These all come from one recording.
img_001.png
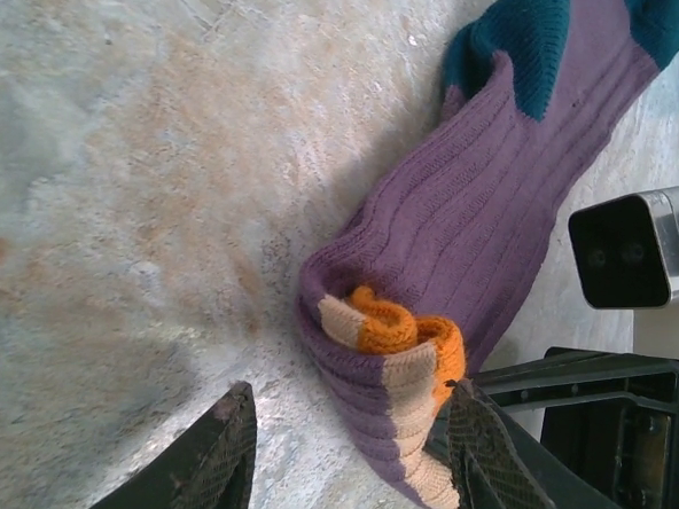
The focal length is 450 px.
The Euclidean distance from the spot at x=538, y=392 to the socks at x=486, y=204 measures 64 millimetres.
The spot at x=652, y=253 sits 153 millimetres from the camera.
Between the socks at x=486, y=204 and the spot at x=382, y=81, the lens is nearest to the spot at x=382, y=81.
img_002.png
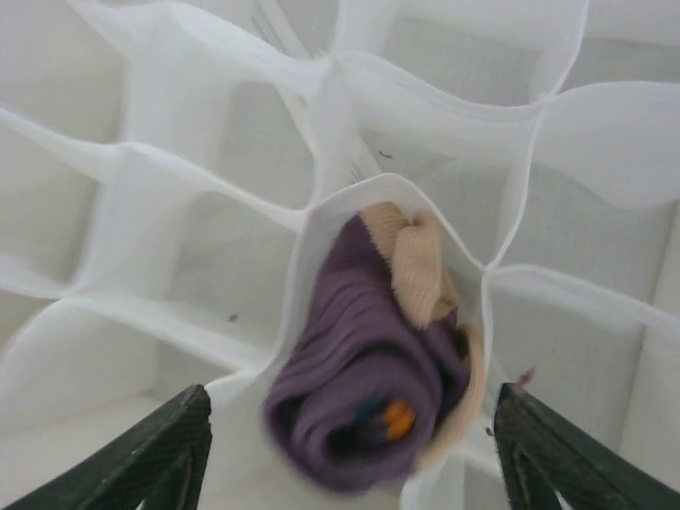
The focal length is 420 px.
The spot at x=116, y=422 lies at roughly 184 millimetres from the camera.
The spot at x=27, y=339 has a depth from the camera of 153 millimetres.
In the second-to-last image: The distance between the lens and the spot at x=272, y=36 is 110 millimetres.
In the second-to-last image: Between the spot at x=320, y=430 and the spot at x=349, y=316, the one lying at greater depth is the spot at x=320, y=430.
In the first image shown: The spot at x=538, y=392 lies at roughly 136 millimetres from the camera.
